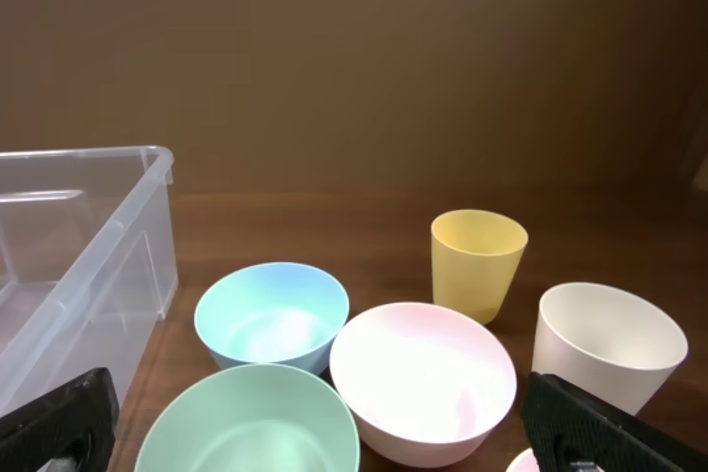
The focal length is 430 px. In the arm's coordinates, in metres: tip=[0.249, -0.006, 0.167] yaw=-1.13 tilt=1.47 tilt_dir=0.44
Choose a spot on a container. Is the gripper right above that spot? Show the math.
Container: at (260, 418)
Going straight down, the gripper lands: below the image
Gap right in the image ≈ -0.050 m
Gap up in the image ≈ 0.121 m
Image right, in the arm's axes = (cos(yaw), sin(yaw)) = (cos(-1.13), sin(-1.13)) = (0.427, -0.904)
Image up, in the arm's axes = (-sin(yaw), cos(yaw)) = (0.904, 0.427)
Move = gap right × image right + gap up × image up = -0.050 × (0.427, -0.904) + 0.121 × (0.904, 0.427) = (0.088, 0.097) m
New position = tip + move = (0.249, -0.006) + (0.088, 0.097) = (0.337, 0.091) m
Distance to move = √(0.088² + 0.097²) = 0.131 m
Lined up (within 0.02 m)? 0.131 ≥ 0.02, so no
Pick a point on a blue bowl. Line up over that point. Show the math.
Blue bowl: at (272, 312)
Going straight down, the gripper lands: below the image
Gap right in the image ≈ -0.056 m
Gap up in the image ≈ 0.237 m
Image right, in the arm's axes = (cos(yaw), sin(yaw)) = (cos(-1.13), sin(-1.13)) = (0.427, -0.904)
Image up, in the arm's axes = (-sin(yaw), cos(yaw)) = (0.904, 0.427)
Move = gap right × image right + gap up × image up = -0.056 × (0.427, -0.904) + 0.237 × (0.904, 0.427) = (0.190, 0.152) m
New position = tip + move = (0.249, -0.006) + (0.190, 0.152) = (0.439, 0.146) m
Distance to move = √(0.190² + 0.152²) = 0.243 m
Lined up to begin with (within 0.02 m)? 0.243 ≥ 0.02, so no
